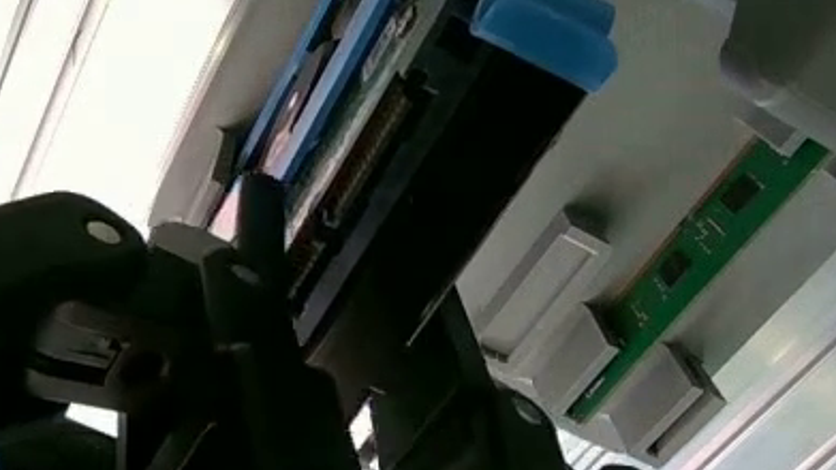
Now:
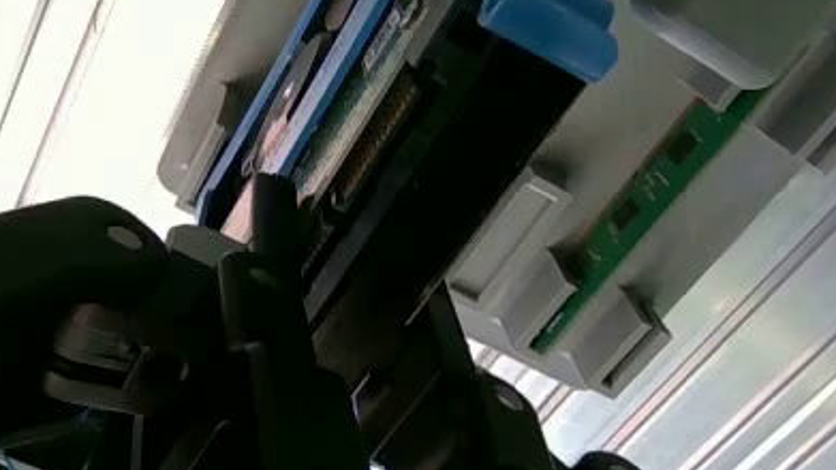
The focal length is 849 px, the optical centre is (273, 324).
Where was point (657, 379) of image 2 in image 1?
[701, 439]
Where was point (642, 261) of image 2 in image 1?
[692, 316]
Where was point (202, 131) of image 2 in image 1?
[197, 182]
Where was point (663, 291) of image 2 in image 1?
[714, 347]
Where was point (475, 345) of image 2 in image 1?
hidden
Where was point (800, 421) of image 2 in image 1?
out of view
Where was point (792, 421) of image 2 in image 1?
out of view
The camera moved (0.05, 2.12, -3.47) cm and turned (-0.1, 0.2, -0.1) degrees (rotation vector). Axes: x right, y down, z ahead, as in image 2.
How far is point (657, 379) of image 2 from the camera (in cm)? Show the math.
Match in image 1: (701, 439)
Lens distortion: small
With the camera's turn undone = (701, 439) rotated by (0.1, -0.2, 0.1) degrees = (697, 438)
Shift in y = 438 - 379 = 59 px
Pixels from centre = 438 - 324 = 114 px
Depth = (focal length × move down - pixels from centre × move ahead) / shift = (849 × 2.12 - 114 × (-3.47)) / 59 = (1799.88 - (-395.58)) / 59 = 2195.46 / 59 = 37.2 cm
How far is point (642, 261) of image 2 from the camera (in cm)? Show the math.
Match in image 1: (692, 316)
Lens distortion: small
With the camera's turn undone = (692, 316) rotated by (0.1, -0.2, 0.1) degrees = (688, 315)
Shift in y = 315 - 261 = 54 px
Pixels from centre = 315 - 324 = -9 px
Depth = (focal length × move down - pixels from centre × move ahead) / shift = (849 × 2.12 - (-9) × (-3.47)) / 54 = (1799.88 - 31.23) / 54 = 1768.65 / 54 = 32.8 cm
